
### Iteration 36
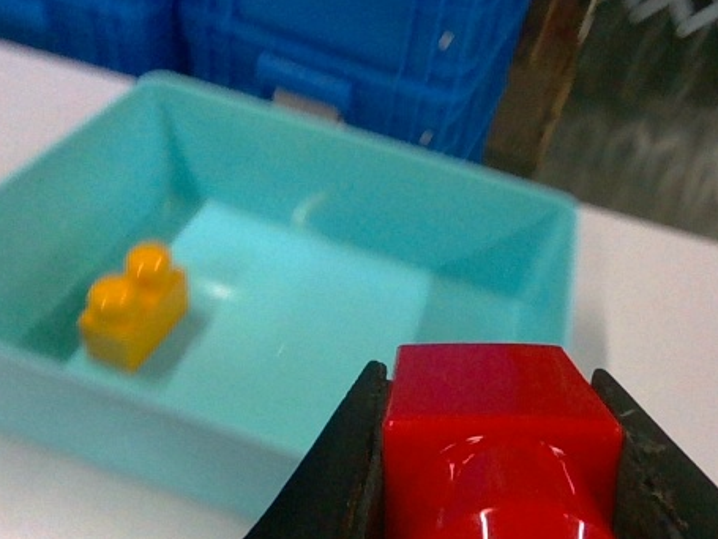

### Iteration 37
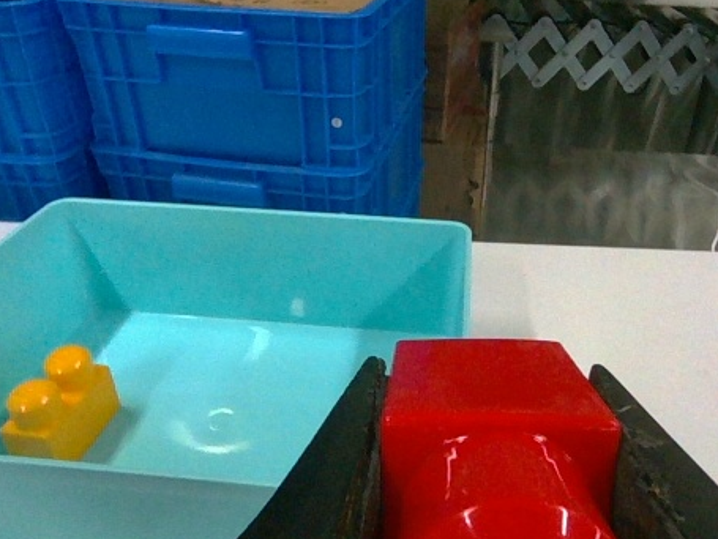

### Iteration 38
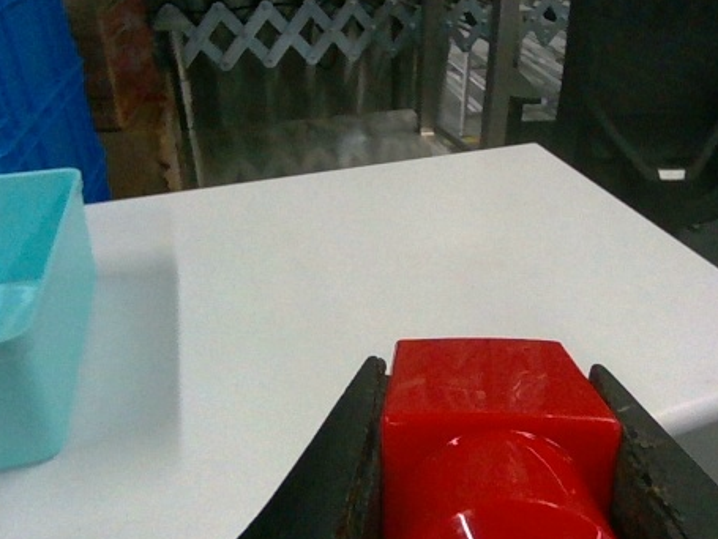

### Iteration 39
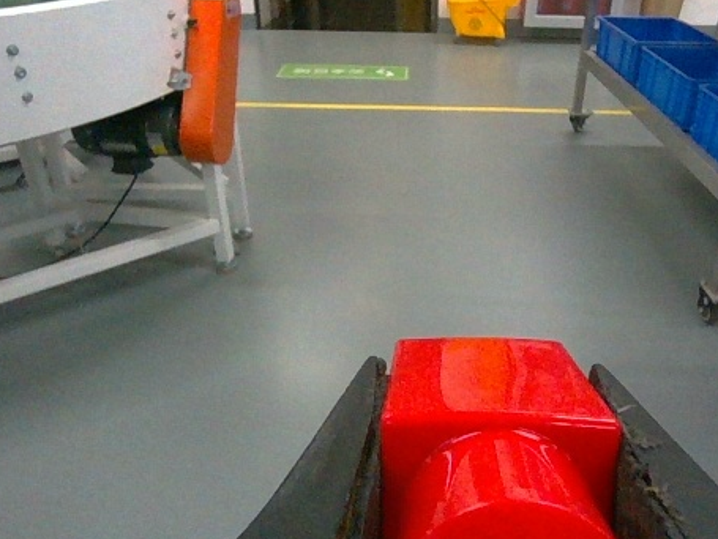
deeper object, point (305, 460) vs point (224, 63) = point (224, 63)
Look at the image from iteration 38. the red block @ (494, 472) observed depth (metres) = 0.073
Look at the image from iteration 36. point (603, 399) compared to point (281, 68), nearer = point (603, 399)
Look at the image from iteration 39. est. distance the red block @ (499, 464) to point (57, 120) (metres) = 1.449
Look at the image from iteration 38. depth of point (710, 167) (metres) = 1.294
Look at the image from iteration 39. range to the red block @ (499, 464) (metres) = 0.075
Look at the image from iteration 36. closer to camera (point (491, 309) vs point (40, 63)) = point (491, 309)
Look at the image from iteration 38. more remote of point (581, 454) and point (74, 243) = point (74, 243)
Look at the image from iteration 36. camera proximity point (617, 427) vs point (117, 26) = point (617, 427)
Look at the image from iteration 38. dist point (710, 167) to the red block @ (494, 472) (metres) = 1.450
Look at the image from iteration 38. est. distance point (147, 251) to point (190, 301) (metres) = 0.103
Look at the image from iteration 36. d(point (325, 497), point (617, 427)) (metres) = 0.038
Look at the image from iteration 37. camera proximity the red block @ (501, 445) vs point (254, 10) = red block @ (501, 445)
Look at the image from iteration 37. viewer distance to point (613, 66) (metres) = 1.406
